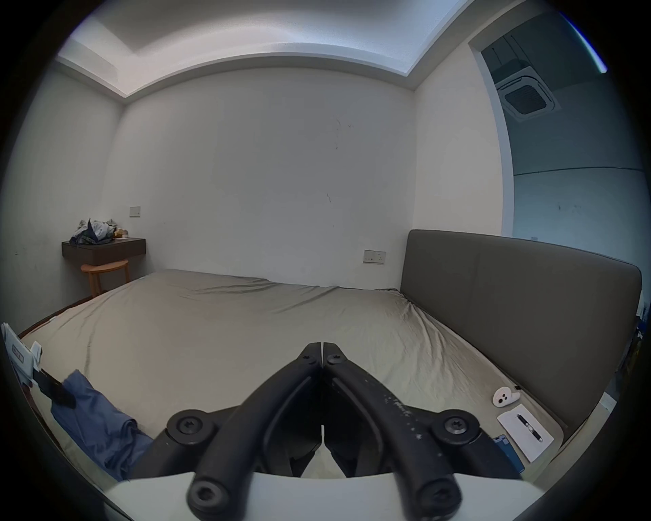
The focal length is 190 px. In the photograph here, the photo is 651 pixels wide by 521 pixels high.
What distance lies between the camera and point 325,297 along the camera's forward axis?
120.9 centimetres

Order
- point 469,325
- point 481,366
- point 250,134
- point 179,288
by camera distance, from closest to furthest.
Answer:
point 481,366 → point 469,325 → point 179,288 → point 250,134

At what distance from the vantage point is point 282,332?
742mm

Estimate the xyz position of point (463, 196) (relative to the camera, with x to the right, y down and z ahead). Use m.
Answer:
(0.765, -0.359, 0.855)

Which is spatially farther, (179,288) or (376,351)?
(179,288)

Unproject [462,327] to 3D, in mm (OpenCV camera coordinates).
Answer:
(651, 314, 728)

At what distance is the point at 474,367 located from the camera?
0.519 m

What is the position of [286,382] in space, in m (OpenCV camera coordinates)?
(-0.016, 0.050, 0.068)

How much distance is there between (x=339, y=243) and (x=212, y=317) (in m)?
0.969

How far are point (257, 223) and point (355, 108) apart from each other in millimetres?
1209

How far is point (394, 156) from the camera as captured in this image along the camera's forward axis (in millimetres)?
1316

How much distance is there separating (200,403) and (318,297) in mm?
921

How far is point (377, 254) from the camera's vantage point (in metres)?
1.439

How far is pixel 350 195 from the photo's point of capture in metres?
1.343

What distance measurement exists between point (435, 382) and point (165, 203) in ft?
6.653

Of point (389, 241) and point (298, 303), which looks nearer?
point (298, 303)

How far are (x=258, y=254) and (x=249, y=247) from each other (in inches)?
3.25

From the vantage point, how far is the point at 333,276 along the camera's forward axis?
4.715ft

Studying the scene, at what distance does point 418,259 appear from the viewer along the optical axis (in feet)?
3.999

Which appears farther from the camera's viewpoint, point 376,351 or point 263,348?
point 376,351

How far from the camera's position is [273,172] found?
1259 mm

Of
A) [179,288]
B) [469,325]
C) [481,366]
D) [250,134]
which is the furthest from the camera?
[250,134]

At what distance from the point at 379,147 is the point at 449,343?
1.395 meters
